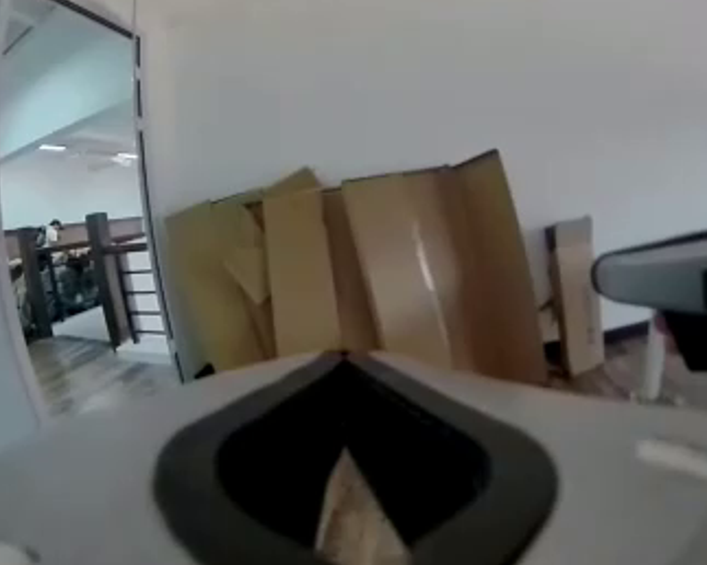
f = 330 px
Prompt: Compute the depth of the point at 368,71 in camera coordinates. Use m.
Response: 1.428

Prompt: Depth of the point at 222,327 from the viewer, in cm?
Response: 159.3

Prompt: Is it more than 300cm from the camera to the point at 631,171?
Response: No.

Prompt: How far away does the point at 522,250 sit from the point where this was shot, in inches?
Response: 53.4

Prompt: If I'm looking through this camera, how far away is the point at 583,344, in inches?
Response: 59.1

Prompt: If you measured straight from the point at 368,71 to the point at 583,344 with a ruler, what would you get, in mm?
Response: 1737

